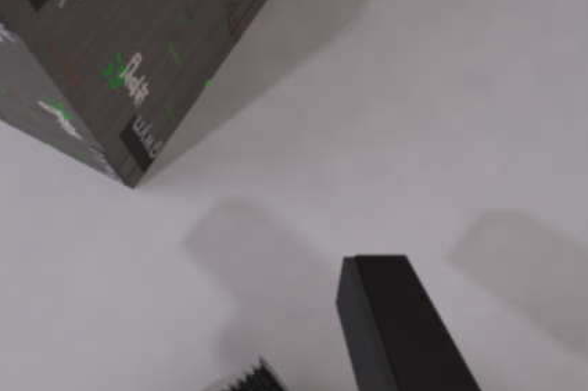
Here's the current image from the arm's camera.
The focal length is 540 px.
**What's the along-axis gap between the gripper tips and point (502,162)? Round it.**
Around 4 centimeters forward.

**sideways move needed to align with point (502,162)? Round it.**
Should be 8 centimeters to the right.

